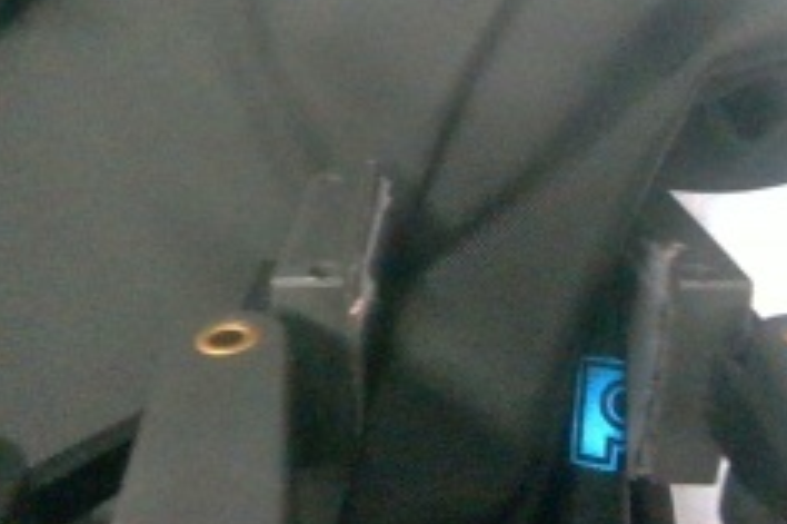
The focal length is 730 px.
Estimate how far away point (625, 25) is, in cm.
9.8
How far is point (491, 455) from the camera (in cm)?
8.4
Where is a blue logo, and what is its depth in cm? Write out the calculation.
Location: (601, 395)
Endpoints: (598, 358), (598, 468)
Span in pixels = 468 − 358 = 110 px
Actual span ≈ 1.2 cm
Distance from the camera = focal length × actual span ÷ span in pixels = 730 × 1.2 ÷ 110 = 8.0 cm
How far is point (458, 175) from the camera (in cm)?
10.3
